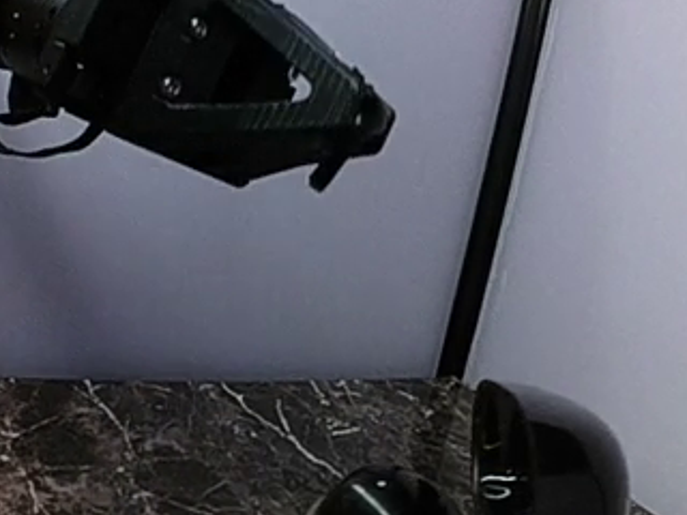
Seen from the camera, the surface at 464,204 lies at a depth of 1.030 m.
From the viewpoint of this photo, the surface at 226,166 is 0.246 m away.
In this image, the depth of the surface at 129,18 is roughly 0.228 m.
The depth of the surface at 164,342 is 0.871 m.
